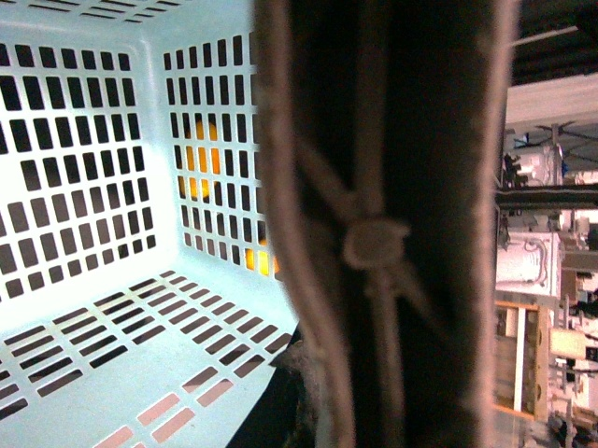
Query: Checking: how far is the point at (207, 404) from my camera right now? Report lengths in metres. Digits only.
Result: 0.222
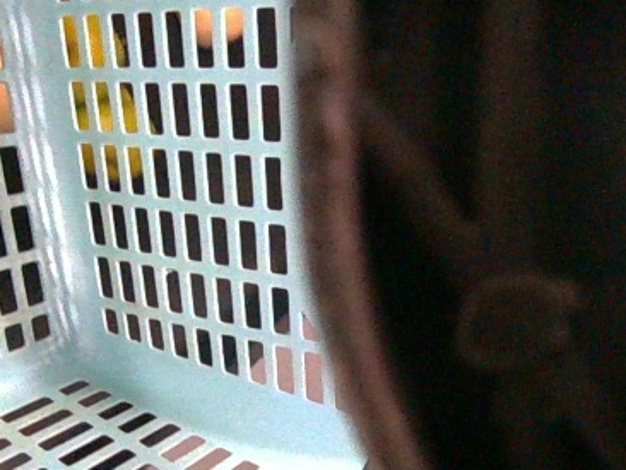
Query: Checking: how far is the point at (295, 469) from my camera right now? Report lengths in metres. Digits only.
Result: 0.273
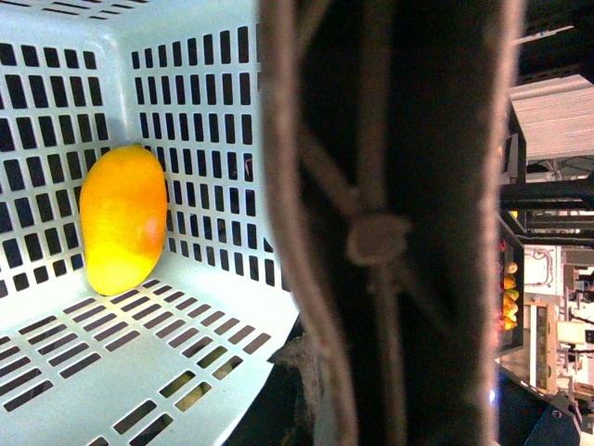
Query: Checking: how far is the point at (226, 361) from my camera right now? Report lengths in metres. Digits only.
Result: 0.250
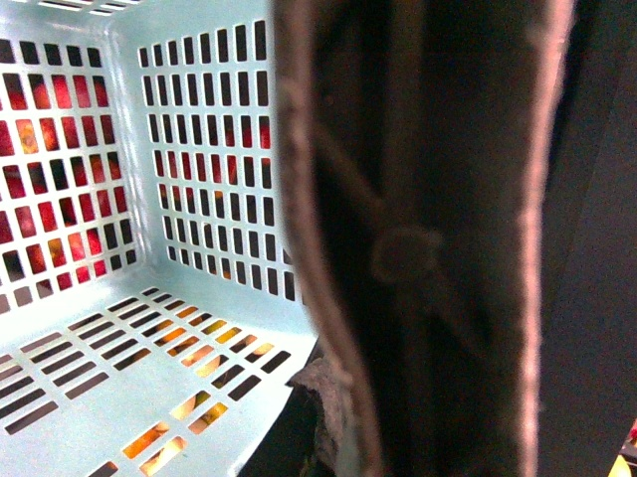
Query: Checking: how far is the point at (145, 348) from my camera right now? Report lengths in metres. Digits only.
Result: 0.262
